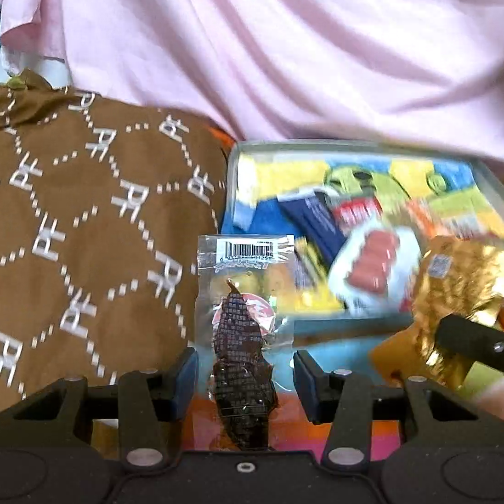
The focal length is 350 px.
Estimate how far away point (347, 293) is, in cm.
26.8
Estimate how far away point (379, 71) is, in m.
0.368
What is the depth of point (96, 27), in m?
0.330
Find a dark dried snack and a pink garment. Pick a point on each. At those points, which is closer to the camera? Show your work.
Dark dried snack: pixel (246, 397), depth: about 13.7 cm
Pink garment: pixel (442, 54), depth: about 33.8 cm
Comparison: 13.7 < 33.8
Closer: dark dried snack
